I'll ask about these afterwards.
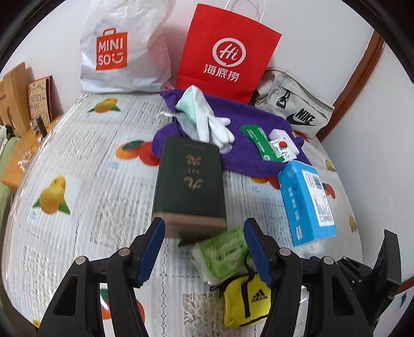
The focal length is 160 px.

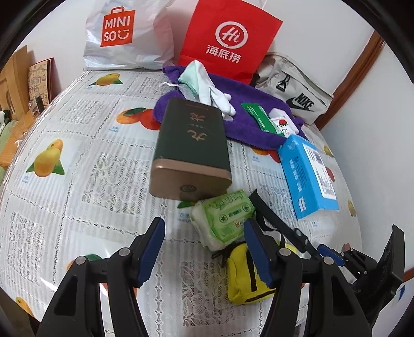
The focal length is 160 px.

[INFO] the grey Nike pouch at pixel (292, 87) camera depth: 39.5 cm
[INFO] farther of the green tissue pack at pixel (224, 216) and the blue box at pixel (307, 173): The blue box
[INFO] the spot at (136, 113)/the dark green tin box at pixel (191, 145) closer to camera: The dark green tin box at pixel (191, 145)
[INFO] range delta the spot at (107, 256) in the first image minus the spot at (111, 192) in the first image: -4.7 cm
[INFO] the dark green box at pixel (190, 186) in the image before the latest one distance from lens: 17.0 cm
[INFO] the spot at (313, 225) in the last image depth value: 24.2 cm
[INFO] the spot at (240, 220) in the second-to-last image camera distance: 23.7 cm
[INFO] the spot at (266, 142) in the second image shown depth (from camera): 27.2 cm
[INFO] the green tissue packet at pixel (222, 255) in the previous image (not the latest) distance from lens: 17.3 cm
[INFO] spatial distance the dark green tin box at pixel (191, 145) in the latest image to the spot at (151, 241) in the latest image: 10.0 cm
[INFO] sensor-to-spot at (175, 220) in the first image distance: 14.6 cm
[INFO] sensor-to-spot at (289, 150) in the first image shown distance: 33.4 cm
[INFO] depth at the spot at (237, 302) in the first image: 14.3 cm
